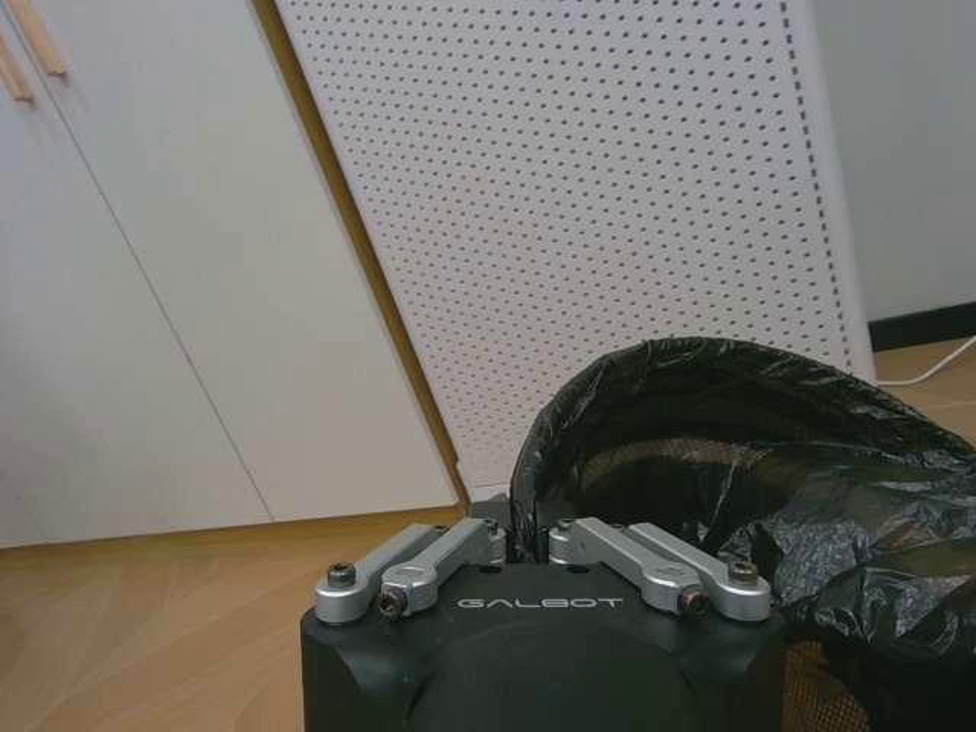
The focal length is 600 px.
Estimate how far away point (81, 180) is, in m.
0.950
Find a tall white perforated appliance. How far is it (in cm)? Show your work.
Position in the image: (587, 179)
Edges: (377, 249), (827, 112)
Apparent size = sqrt((827 - 377)**2 + (249 - 112)**2) = 470 px
Physical size ~ 54.2 cm
Distance from the camera = focal length * physical size / apparent size = 600 * 54.2 / 470 = 69.2 cm
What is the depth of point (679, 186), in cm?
64.4
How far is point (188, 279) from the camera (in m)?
0.953
